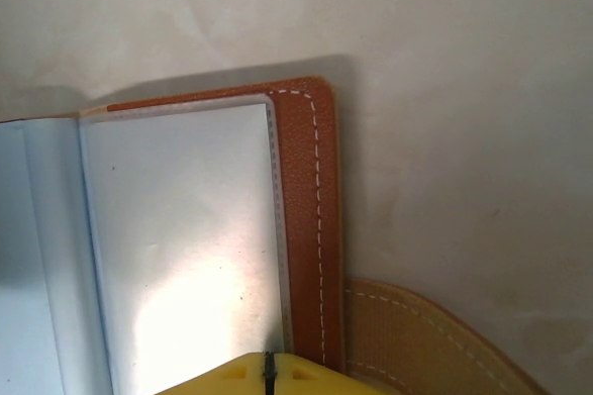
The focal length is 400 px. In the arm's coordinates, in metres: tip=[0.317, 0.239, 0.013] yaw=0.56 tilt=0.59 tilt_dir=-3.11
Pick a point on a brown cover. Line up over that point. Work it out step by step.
Brown cover: pixel (302, 199)
Going straight down, the gripper lands at: (280, 366)
Gap right in the picture: about 0.009 m
Gap up in the picture: about 0.042 m
Picture right, in the arm's axes = (cos(yaw), sin(yaw)) = (cos(0.56), sin(0.56)) = (0.847, 0.531)
Picture up, in the arm's axes = (-sin(yaw), cos(yaw)) = (-0.531, 0.847)
Move = gap right * picture right + gap up * picture up = 0.009 * (0.847, 0.531) + 0.042 * (-0.531, 0.847) = (-0.015, 0.040) m
Goal = tip + move = (0.317, 0.239) + (-0.015, 0.040) = (0.302, 0.279) m
Length of the move = sqrt((-0.015)^2 + 0.040^2) = 0.043 m
Lined up already (within 0.02 m)? 0.043 >= 0.02, so no
